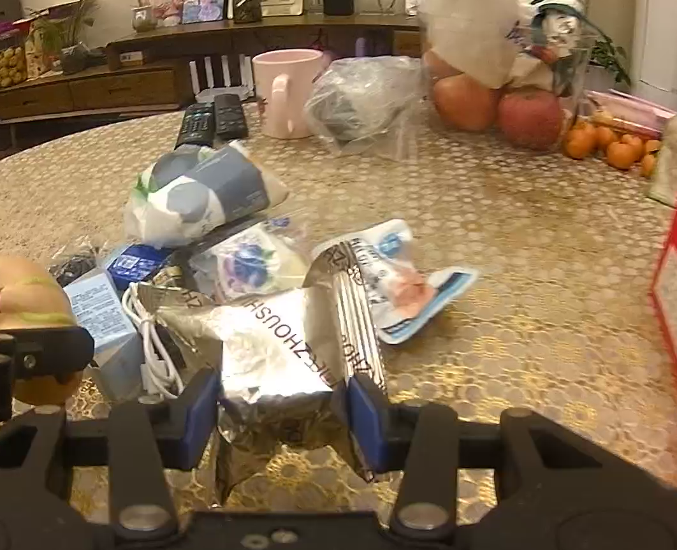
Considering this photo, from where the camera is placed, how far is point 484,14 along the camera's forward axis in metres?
0.407

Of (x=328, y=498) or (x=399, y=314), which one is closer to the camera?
(x=328, y=498)

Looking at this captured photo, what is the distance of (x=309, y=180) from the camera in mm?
441

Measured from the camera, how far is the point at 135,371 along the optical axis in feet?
0.760

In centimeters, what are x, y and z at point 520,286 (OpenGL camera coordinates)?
(12.4, -0.8, -30.7)

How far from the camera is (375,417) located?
0.102 m

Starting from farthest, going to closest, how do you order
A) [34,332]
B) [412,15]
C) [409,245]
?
[412,15], [409,245], [34,332]

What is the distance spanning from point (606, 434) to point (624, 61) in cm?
174.0

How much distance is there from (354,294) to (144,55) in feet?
6.387

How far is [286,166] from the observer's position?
468 millimetres

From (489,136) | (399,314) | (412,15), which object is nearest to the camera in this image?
(399,314)

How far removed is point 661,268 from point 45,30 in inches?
97.28

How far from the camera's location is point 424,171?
0.454m

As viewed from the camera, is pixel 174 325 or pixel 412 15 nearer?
pixel 174 325

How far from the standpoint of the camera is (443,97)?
20.67 inches

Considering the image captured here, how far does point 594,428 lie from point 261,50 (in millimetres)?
1890

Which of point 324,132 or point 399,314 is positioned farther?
point 324,132

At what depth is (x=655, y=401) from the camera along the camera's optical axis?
22.1 centimetres

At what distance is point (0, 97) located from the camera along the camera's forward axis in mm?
1828

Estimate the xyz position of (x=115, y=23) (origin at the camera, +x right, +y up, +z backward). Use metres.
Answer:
(-1.040, 1.214, -1.852)

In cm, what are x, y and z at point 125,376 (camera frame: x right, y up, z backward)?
(-11.1, -5.4, -22.8)

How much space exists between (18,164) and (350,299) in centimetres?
60.0

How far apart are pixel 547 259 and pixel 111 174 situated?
443 mm
